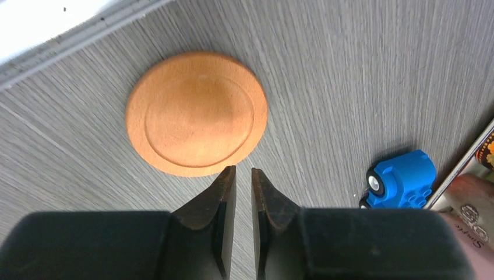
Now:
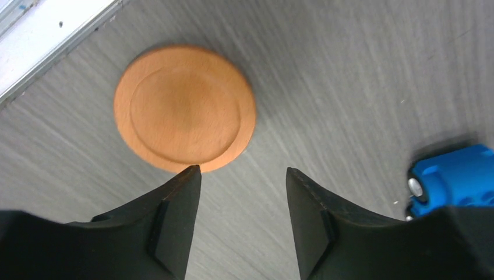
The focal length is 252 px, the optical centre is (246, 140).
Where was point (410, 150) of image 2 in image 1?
[372, 153]
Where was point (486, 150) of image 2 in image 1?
[424, 154]
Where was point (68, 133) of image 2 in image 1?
[60, 134]
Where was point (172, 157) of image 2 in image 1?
[178, 161]
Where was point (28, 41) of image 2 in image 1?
[15, 22]
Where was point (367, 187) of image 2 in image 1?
[337, 183]
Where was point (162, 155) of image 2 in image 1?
[169, 159]
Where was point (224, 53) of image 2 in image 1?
[248, 63]
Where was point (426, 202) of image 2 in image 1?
[383, 195]
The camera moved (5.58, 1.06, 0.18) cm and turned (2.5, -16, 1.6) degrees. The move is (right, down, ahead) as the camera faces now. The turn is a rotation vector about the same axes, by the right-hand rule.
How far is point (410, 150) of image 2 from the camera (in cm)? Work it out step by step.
Same point in image 1: (372, 153)
Lens distortion: small
Without the rotation = (372, 153) rotated by (-2.5, 16, -1.6) degrees = (479, 163)
Shift in x = 479 - 410 = 69 px
Pixels from centre = 479 - 246 = 233 px
Depth = (focal length * move right - pixels from centre * move ahead) / shift = (252 * 5.58 - 233 * 0.18) / 69 = (1406.16 - 41.94) / 69 = 1364.22 / 69 = 19.8 cm
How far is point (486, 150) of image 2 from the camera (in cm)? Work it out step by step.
Same point in image 1: (424, 154)
Lens distortion: small
Without the rotation = (424, 154) rotated by (-2.5, 16, -1.6) degrees = (562, 163)
Shift in x = 562 - 486 = 76 px
Pixels from centre = 562 - 246 = 316 px
Depth = (focal length * move right - pixels from centre * move ahead) / shift = (252 * 5.58 - 316 * 0.18) / 76 = (1406.16 - 56.88) / 76 = 1349.28 / 76 = 17.8 cm
